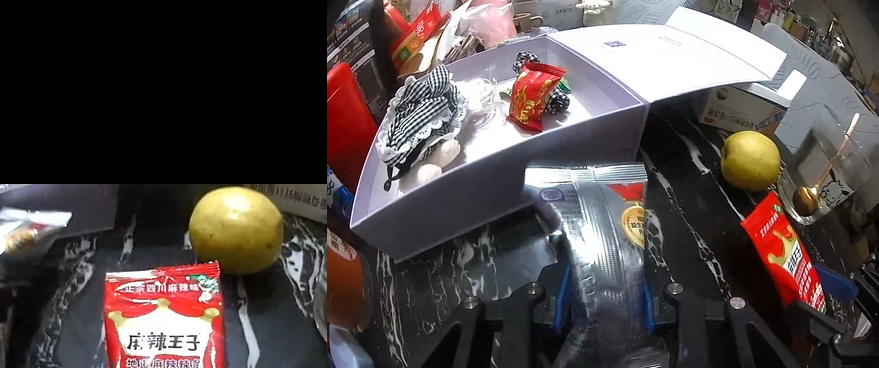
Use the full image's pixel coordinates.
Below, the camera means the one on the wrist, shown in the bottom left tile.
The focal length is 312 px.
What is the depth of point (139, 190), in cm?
29.1
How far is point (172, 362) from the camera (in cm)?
12.6
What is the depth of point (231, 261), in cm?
17.5
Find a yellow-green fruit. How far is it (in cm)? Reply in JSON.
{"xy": [235, 229], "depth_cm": 16.5}
